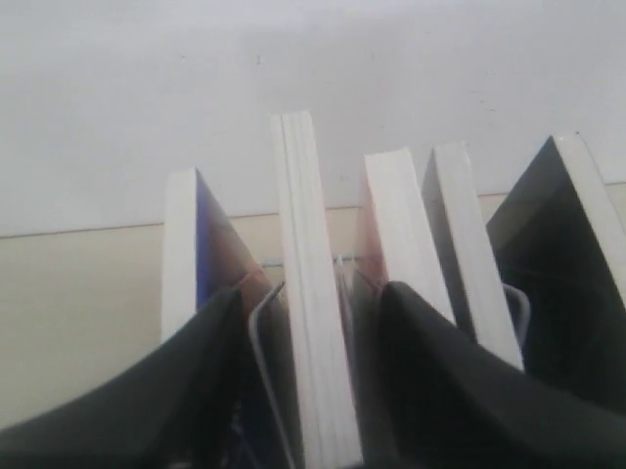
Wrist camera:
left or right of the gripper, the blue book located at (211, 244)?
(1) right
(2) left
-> 2
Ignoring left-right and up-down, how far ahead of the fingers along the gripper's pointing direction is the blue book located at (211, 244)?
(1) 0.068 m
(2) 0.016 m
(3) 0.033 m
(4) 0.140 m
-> 1
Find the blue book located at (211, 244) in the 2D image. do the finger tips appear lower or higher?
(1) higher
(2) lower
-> 2
